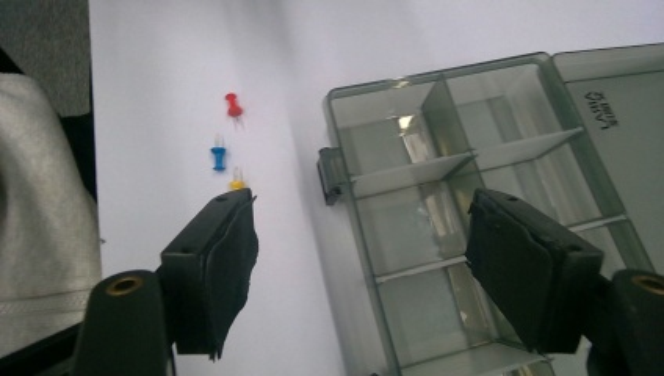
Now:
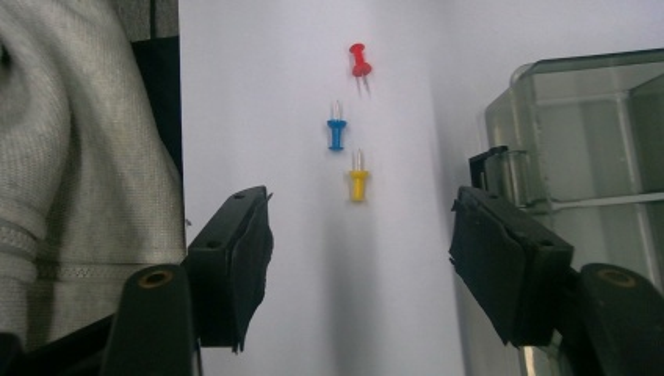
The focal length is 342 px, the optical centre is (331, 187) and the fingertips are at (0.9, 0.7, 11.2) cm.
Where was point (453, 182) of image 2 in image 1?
[312, 187]
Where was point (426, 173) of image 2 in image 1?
[291, 182]
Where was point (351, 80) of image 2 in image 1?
[228, 119]
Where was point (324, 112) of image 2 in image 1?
[209, 142]
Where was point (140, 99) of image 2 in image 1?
[64, 155]
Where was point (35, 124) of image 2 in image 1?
out of view
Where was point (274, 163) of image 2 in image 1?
[172, 185]
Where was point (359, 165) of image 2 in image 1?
[239, 181]
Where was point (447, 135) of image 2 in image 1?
[303, 152]
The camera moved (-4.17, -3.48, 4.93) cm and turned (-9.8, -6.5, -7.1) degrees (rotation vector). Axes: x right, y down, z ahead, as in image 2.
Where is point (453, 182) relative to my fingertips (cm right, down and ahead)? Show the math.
In image 1: (312, 187)
Lens distortion: small
Corrected for the turn = (312, 187) rotated by (9.8, 6.5, 7.1) degrees = (355, 128)
Parallax in x = 355 - 453 = -98 px
Pixels from centre = 355 - 331 = 24 px
Depth = (focal length · move right - pixels from centre · move ahead) / parallax = (342 · (-4.17) - 24 · 4.93) / (-98) = (-1426.14 - 118.32) / (-98) = -1544.46 / (-98) = 15.8 cm
Right of the camera = (x - centre x) · depth / focal length = (453 - 331) · 15.8 / 342 = 5.6 cm
Down from the camera = (y - centre y) · depth / focal length = (182 - 187) · 15.8 / 342 = -0.2 cm
From the fingertips = (right, down, depth) - fingertips = (5.6, -0.2, 15.8) - (0.9, 0.7, 11.2) = (4.7, -0.9, 4.6) cm
Would closing now pinch that exact spot? no
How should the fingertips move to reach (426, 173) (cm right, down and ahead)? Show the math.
In image 1: (291, 182)
Lens distortion: small
Corrected for the turn = (291, 182) rotated by (9.8, 6.5, 7.1) degrees = (334, 120)
Parallax in x = 334 - 426 = -92 px
Pixels from centre = 334 - 331 = 3 px
Depth = (focal length · move right - pixels from centre · move ahead) / parallax = (342 · (-4.17) - 3 · 4.93) / (-92) = (-1426.14 - 14.79) / (-92) = -1440.93 / (-92) = 15.7 cm
Right of the camera = (x - centre x) · depth / focal length = (426 - 331) · 15.7 / 342 = 4.4 cm
Down from the camera = (y - centre y) · depth / focal length = (173 - 187) · 15.7 / 342 = -0.6 cm
From the fingertips = (right, down, depth) - fingertips = (4.4, -0.6, 15.7) - (0.9, 0.7, 11.2) = (3.5, -1.3, 4.5) cm
Would closing now pinch that exact spot? no
